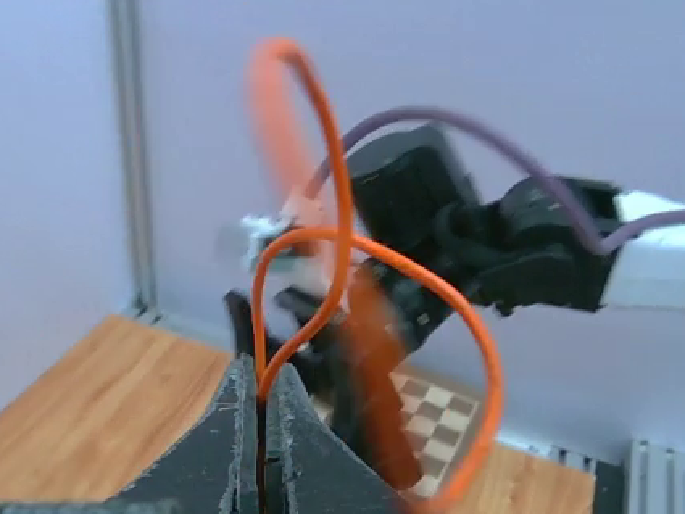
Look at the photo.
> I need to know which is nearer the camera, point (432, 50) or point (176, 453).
It looks like point (176, 453) is nearer.
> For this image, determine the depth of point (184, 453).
About 9.0cm.
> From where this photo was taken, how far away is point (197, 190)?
It's 96.5cm away.
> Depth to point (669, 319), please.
82.8cm or so.
